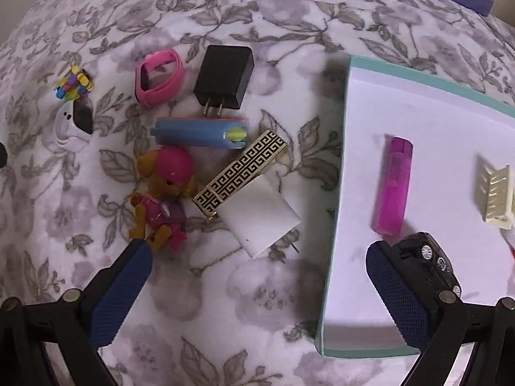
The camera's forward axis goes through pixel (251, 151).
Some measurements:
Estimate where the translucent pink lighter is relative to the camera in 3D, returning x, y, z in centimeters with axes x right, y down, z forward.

(10.6, 1.7, 17.8)

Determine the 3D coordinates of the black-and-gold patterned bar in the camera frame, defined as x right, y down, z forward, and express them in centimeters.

(-1.0, 0.7, 18.7)

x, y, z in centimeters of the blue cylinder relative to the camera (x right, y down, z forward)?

(-4.0, -2.3, 17.8)

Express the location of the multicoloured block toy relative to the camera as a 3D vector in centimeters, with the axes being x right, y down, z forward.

(-20.3, -9.0, 22.4)

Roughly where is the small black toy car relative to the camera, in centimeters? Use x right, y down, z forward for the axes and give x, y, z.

(11.7, 6.2, 13.6)

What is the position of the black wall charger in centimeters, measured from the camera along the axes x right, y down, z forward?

(-2.7, -7.4, 20.5)

